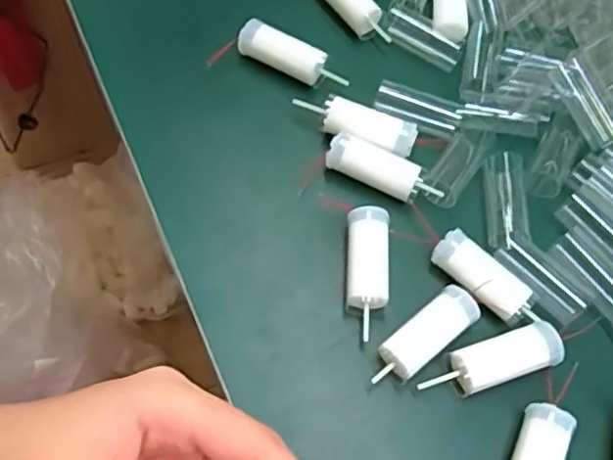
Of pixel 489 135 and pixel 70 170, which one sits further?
pixel 70 170

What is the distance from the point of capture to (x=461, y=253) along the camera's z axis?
31.1cm

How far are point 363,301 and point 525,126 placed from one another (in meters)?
0.146

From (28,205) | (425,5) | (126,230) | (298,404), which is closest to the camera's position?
(298,404)

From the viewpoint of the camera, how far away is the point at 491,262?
0.310 metres

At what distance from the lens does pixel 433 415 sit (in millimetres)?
293

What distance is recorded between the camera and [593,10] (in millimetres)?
384

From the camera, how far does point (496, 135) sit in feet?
1.179

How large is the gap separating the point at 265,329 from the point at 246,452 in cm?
10.5

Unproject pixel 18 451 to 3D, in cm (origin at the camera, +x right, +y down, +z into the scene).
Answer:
(-9.3, 7.1, 20.6)

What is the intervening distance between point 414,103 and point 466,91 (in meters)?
0.033

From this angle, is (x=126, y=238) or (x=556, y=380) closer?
(x=556, y=380)

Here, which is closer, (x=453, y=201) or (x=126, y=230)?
(x=453, y=201)

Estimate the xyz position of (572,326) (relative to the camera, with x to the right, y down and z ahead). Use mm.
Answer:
(127, 46, 307)

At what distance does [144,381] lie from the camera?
217 mm

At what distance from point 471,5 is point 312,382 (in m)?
0.249

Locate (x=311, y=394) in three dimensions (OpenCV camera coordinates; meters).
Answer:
(0.002, 0.075, 0.293)

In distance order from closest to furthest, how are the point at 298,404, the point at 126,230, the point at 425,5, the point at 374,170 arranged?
the point at 298,404, the point at 374,170, the point at 425,5, the point at 126,230

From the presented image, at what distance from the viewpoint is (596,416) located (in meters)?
0.297

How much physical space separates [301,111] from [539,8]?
0.156m

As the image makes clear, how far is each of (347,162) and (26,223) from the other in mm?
588

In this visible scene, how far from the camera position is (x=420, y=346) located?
29.5 cm

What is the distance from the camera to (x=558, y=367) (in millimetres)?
299
